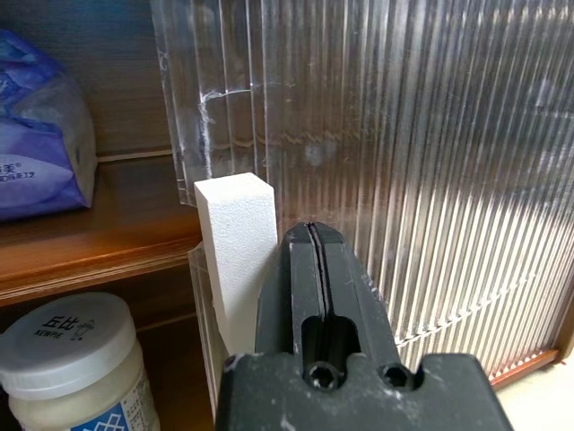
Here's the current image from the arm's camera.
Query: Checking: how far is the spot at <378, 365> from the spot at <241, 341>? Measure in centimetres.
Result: About 5.4cm
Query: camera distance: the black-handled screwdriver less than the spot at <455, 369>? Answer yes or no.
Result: Not visible
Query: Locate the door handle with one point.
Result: <235, 255>
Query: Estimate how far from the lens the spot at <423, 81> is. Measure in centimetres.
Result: About 16.3cm
